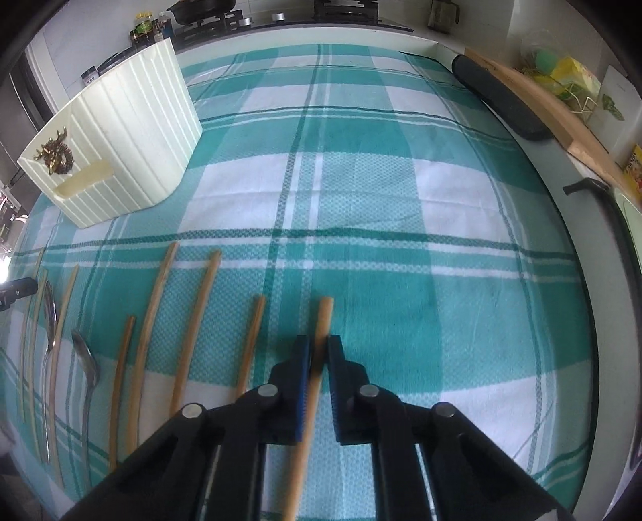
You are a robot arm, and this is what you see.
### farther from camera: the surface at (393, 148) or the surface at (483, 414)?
the surface at (393, 148)

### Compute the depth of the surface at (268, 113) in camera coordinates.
22.4 cm

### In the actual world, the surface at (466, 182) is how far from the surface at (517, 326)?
12.5 cm

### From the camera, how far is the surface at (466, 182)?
17.2 cm

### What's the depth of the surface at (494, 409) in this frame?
10.3 cm

